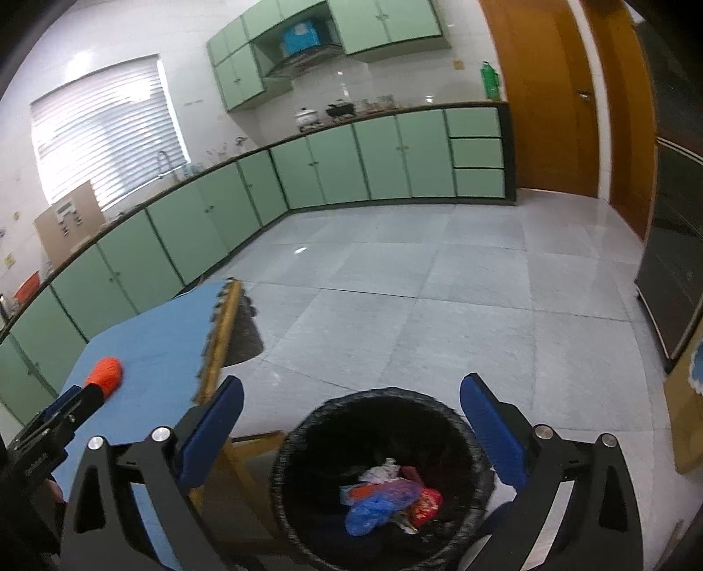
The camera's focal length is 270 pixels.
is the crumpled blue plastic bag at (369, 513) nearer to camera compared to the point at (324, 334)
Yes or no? yes
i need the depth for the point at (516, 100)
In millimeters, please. 1447 millimeters
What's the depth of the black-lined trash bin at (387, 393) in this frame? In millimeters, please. 448 millimeters
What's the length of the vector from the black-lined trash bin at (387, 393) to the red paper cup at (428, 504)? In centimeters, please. 26.6 centimeters
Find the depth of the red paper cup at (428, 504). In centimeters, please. 40.9 centimeters
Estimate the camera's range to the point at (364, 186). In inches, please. 83.2 inches
